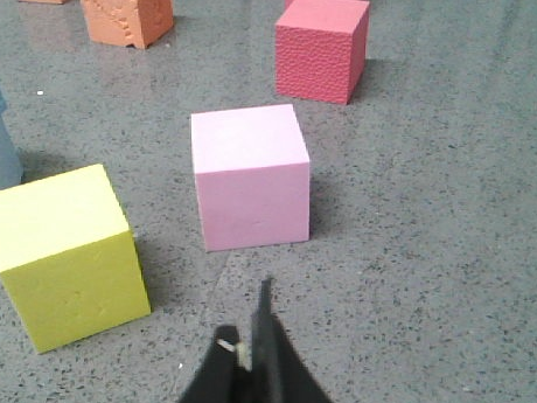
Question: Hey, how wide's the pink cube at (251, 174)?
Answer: 6.1 cm

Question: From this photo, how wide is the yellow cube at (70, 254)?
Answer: 6.0 cm

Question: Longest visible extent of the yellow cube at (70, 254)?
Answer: 8.5 cm

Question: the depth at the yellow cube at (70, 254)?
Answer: 26.3 cm

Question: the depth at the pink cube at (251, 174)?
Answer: 30.5 cm

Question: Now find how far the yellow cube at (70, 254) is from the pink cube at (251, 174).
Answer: 10.1 cm

